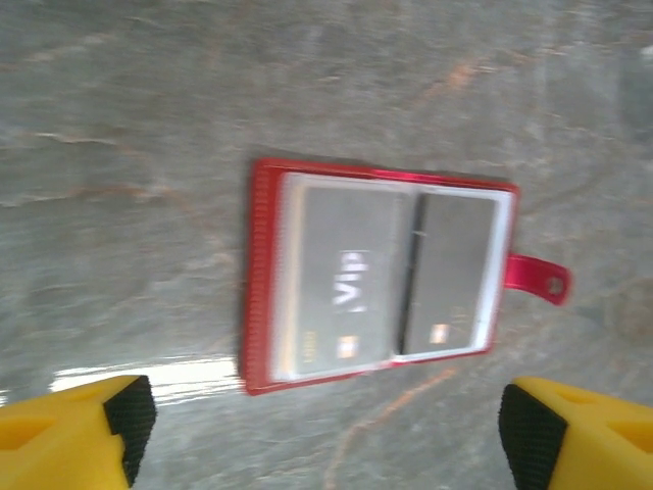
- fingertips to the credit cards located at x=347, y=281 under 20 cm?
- Yes
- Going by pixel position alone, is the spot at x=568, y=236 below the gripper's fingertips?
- No
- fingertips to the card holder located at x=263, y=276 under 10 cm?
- Yes
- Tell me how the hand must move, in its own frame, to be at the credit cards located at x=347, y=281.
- Right: 0.9 cm / down: 2.4 cm / forward: 9.2 cm
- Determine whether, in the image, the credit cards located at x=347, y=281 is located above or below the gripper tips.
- Above
